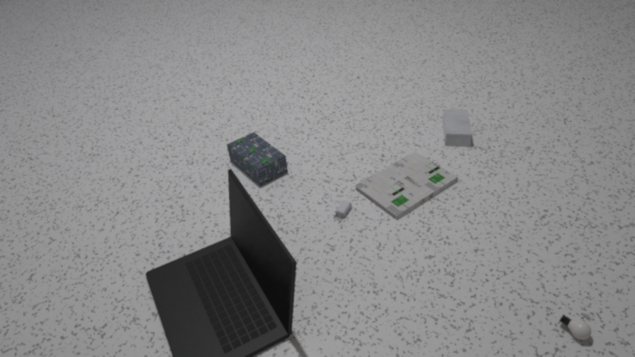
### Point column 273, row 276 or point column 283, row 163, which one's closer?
Point column 273, row 276.

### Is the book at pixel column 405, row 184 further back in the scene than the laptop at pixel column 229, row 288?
Yes.

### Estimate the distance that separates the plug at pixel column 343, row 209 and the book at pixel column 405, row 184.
0.19 m.

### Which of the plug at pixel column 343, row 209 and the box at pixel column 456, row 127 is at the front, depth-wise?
The plug.

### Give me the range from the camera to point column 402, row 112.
1.55 m.

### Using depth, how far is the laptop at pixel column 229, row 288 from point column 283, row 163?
0.42 m.

